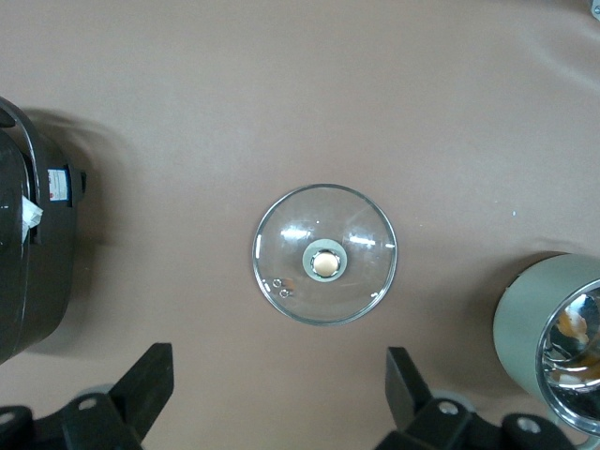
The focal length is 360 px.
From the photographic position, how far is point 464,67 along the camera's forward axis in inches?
22.70

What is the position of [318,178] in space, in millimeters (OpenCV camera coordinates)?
(25, -83, 600)

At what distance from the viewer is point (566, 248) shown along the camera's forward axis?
0.606 metres

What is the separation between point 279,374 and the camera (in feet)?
2.098

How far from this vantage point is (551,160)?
591mm

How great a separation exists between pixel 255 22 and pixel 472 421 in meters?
0.621

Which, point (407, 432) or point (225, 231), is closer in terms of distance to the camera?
point (407, 432)

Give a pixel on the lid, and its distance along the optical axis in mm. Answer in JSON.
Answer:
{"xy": [324, 254], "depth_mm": 556}

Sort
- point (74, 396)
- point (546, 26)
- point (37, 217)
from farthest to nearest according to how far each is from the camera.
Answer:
point (74, 396) > point (546, 26) > point (37, 217)

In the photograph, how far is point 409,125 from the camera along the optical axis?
58.8 cm

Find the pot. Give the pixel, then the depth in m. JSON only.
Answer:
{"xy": [535, 320], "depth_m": 0.504}

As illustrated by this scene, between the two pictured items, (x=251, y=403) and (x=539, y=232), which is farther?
(x=251, y=403)

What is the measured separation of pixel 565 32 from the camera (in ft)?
1.866

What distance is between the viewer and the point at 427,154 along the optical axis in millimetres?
593

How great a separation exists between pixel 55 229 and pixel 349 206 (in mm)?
440

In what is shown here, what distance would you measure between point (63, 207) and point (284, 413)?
49.7 centimetres

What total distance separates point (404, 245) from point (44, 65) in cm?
66.0

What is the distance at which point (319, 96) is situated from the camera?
0.585 meters

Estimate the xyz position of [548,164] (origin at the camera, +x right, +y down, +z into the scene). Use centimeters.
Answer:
(40.4, -10.6, 59.1)
